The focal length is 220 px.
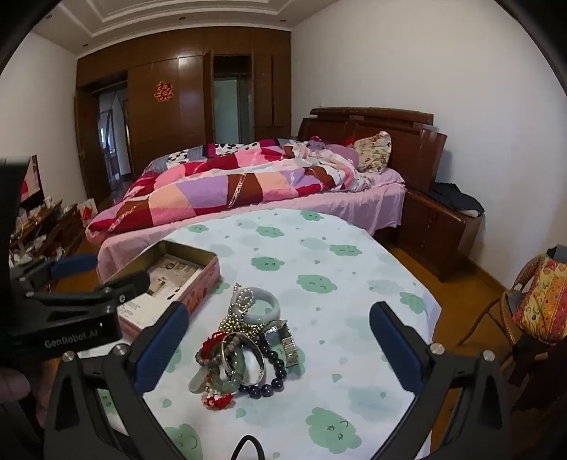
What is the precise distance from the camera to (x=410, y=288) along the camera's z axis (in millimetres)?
329

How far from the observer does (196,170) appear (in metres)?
1.162

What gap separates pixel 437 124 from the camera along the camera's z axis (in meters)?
1.162

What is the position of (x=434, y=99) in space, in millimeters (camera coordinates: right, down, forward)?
(1247, -1119, 1085)

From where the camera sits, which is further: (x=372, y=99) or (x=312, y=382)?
(x=372, y=99)

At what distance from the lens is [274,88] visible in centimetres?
289.8

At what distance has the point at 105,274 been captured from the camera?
2.568 feet

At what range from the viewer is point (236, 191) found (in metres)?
1.029

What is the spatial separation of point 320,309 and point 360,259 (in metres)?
0.156

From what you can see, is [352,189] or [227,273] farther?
[352,189]

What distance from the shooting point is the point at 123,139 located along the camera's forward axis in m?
3.350

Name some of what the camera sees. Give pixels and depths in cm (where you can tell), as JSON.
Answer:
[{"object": "pale jade bangle", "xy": [263, 305]}, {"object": "table", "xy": [354, 269], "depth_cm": 39.4}, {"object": "metal watch band", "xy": [289, 341]}]

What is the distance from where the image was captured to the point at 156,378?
0.065m

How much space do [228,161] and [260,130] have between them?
229.0cm

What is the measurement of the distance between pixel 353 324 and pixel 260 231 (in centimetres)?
31.9

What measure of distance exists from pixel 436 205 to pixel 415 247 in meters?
0.353

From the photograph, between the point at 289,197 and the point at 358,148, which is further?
the point at 358,148

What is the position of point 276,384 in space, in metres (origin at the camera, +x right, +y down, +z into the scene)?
(0.000, 0.163, 0.209)
